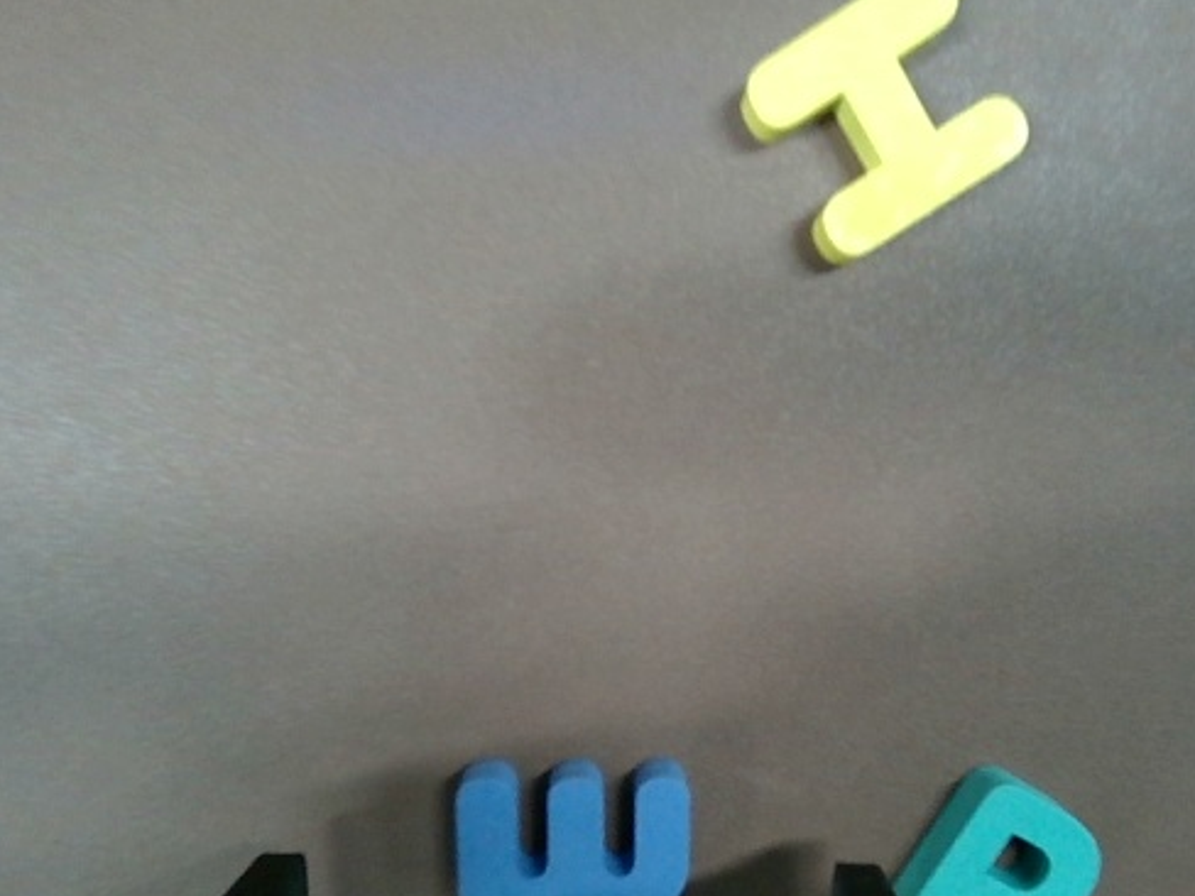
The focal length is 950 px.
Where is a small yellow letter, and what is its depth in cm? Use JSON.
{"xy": [843, 67], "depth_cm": 12.9}
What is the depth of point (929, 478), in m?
0.148
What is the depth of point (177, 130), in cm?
13.5
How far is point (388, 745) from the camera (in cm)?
15.2
